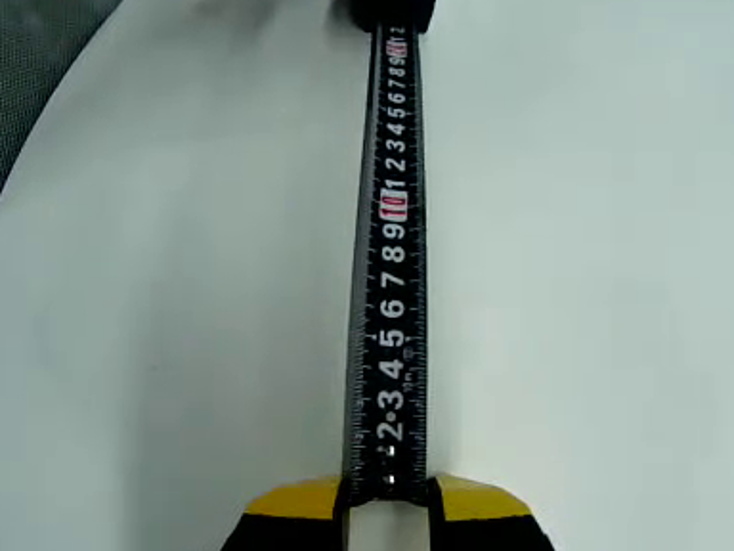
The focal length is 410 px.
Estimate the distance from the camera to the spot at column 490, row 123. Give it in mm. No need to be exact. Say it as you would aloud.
One hundred seventy-eight millimetres
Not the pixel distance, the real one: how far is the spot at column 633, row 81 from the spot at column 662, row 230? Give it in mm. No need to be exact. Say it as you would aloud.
One hundred ten millimetres
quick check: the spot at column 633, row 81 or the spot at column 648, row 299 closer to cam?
The spot at column 648, row 299
